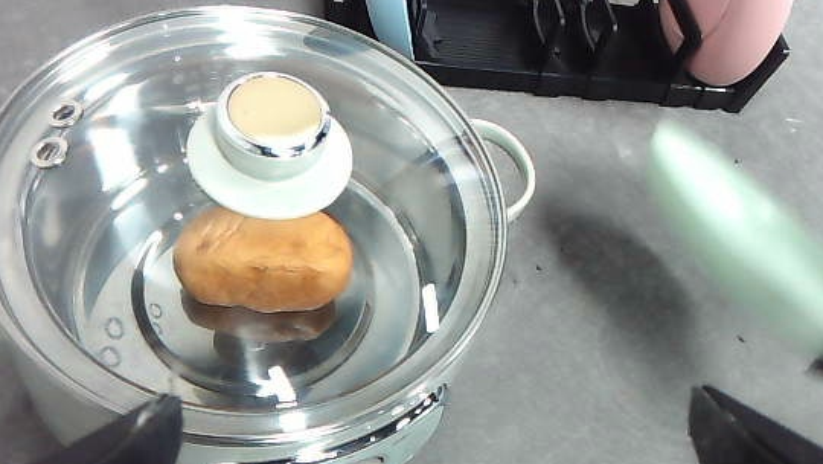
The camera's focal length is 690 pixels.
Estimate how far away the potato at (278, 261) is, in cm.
36.1
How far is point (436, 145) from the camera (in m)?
0.40
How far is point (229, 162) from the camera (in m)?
0.29
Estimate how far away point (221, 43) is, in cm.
38.6
